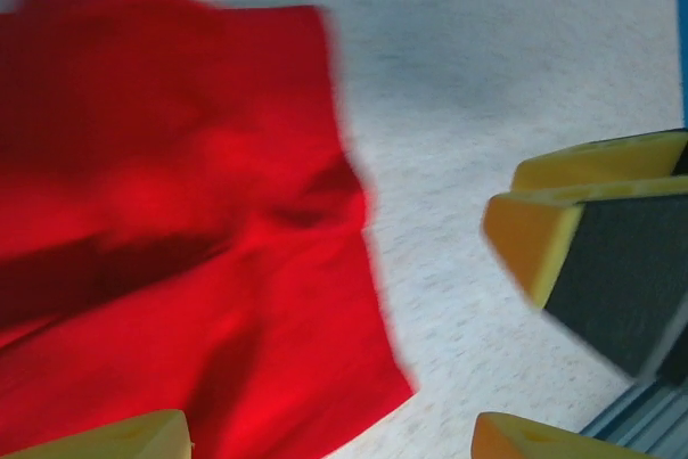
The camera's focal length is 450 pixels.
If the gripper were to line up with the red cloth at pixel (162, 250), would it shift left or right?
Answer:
left
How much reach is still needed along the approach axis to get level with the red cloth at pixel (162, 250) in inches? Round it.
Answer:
4
